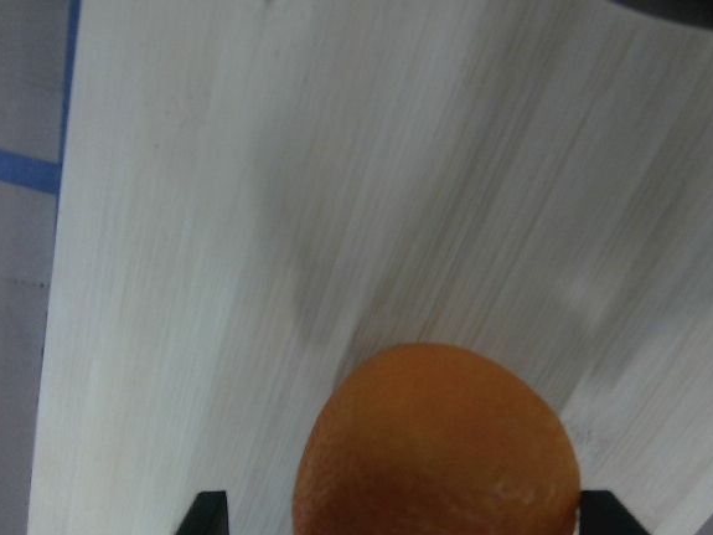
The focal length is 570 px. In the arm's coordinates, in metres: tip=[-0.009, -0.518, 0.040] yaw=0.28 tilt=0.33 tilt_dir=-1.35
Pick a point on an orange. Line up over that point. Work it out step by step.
Orange: at (437, 487)
Spot straight below the gripper: (392, 422)
Offset right in the picture ≈ 0.007 m
Offset up in the picture ≈ 0.026 m (measured parallel to the ground, though from here the point appears below the landing spot)
Picture right, in the arm's axes = (cos(yaw), sin(yaw)) = (cos(0.28), sin(0.28)) = (0.961, 0.276)
Picture up, in the arm's axes = (-sin(yaw), cos(yaw)) = (-0.276, 0.961)
Move = offset right × picture right + offset up × picture up = 0.007 × (0.961, 0.276) + 0.026 × (-0.276, 0.961) = (0.000, 0.027) m
Target = tip + move = (-0.009, -0.518) + (0.000, 0.027) = (-0.009, -0.491) m
Distance to move = √(0.000² + 0.027²) = 0.027 m
Lined up before moving (within 0.02 m)? 0.027 ≥ 0.02, so no
